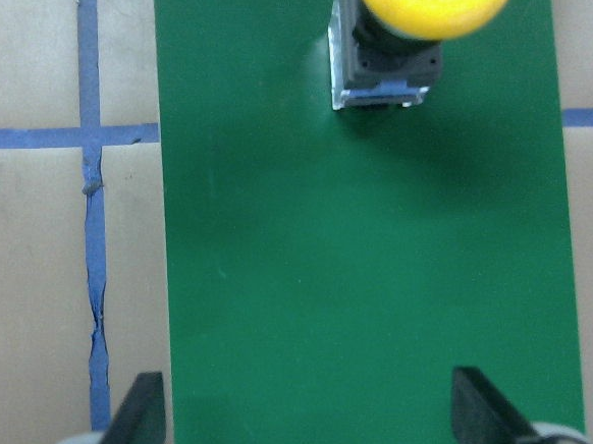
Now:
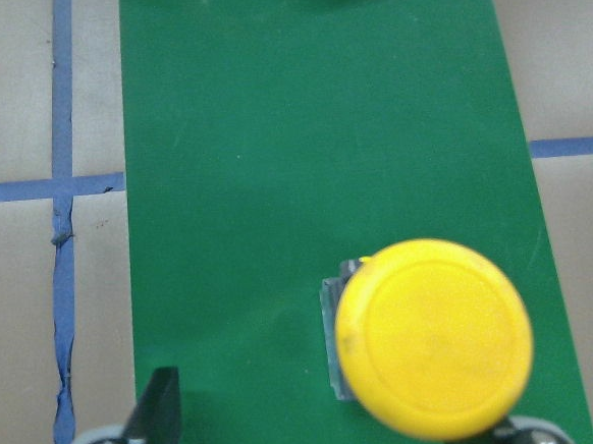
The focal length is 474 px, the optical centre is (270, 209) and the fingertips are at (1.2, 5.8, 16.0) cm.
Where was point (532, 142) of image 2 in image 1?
[567, 110]
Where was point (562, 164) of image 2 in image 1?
[589, 136]
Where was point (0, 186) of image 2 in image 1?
[30, 133]
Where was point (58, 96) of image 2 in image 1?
[84, 39]
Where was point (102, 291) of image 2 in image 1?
[133, 241]
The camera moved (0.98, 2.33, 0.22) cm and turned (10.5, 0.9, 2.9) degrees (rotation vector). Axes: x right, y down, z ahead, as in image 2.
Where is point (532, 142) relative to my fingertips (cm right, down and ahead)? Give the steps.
In image 1: (567, 110)
Lens distortion: small
With the camera's turn undone = (567, 110) rotated by (-10.5, -0.9, -2.9) degrees = (547, 185)
Shift in y = 185 - 142 = 43 px
Pixels from centre = 185 - 209 = -24 px
Depth = (focal length · move down - pixels from centre · move ahead) / shift = (474 · 2.33 - (-24) · 0.22) / 43 = (1104.42 - (-5.28)) / 43 = 1109.7 / 43 = 25.8 cm
Right of the camera = (x - centre x) · depth / focal length = (532 - 270) · 25.8 / 474 = 14.3 cm
Down from the camera = (y - centre y) · depth / focal length = (142 - 209) · 25.8 / 474 = -3.6 cm
From the fingertips = (right, down, depth) - fingertips = (14.3, -3.6, 25.8) - (1.2, 5.8, 16.0) = (13.1, -9.4, 9.8) cm
Would closing now pinch that exact spot? no
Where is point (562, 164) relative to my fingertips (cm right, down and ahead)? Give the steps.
In image 1: (589, 136)
Lens distortion: small
With the camera's turn undone = (589, 136) rotated by (-10.5, -0.9, -2.9) degrees = (572, 208)
Shift in y = 208 - 164 = 44 px
Pixels from centre = 208 - 209 = -1 px
Depth = (focal length · move down - pixels from centre · move ahead) / shift = (474 · 2.33 - (-1) · 0.22) / 44 = (1104.42 - (-0.22)) / 44 = 1104.64 / 44 = 25.1 cm
Right of the camera = (x - centre x) · depth / focal length = (562 - 270) · 25.1 / 474 = 15.5 cm
Down from the camera = (y - centre y) · depth / focal length = (164 - 209) · 25.1 / 474 = -2.4 cm
From the fingertips = (right, down, depth) - fingertips = (15.5, -2.4, 25.1) - (1.2, 5.8, 16.0) = (14.3, -8.2, 9.1) cm
Would closing now pinch that exact spot? no
